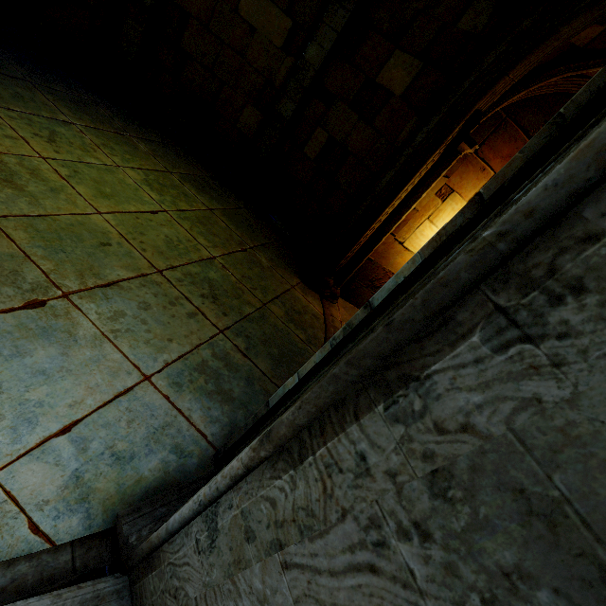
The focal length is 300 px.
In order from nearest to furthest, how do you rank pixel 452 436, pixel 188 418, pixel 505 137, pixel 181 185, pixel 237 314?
pixel 452 436 → pixel 188 418 → pixel 237 314 → pixel 505 137 → pixel 181 185

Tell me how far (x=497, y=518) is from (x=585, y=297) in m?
0.41

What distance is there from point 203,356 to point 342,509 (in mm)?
2837

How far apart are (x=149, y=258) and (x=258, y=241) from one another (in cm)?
264

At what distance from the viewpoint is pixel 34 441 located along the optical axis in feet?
6.61

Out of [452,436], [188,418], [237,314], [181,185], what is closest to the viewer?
[452,436]

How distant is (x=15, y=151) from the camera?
3803 millimetres

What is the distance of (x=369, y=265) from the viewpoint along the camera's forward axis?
645cm

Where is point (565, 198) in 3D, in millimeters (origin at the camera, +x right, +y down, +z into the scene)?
(439, -175, 506)

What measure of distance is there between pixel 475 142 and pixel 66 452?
20.3 ft

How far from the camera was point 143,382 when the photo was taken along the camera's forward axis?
2.74m

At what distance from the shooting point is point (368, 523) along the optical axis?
72 cm

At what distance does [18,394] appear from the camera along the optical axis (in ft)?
7.01

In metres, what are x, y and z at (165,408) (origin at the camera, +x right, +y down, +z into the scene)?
(-1.22, 0.94, 2.69)

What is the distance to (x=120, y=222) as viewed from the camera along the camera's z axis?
4074mm

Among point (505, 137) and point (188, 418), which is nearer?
point (188, 418)

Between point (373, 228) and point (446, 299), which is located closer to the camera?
point (446, 299)

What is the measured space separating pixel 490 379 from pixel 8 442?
272 centimetres

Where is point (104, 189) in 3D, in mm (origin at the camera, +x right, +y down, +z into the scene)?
(-2849, -1625, 4352)

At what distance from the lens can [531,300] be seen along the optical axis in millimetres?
542

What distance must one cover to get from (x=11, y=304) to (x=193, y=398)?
5.55ft

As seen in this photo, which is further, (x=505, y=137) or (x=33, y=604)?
(x=505, y=137)

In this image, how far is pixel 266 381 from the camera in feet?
12.0
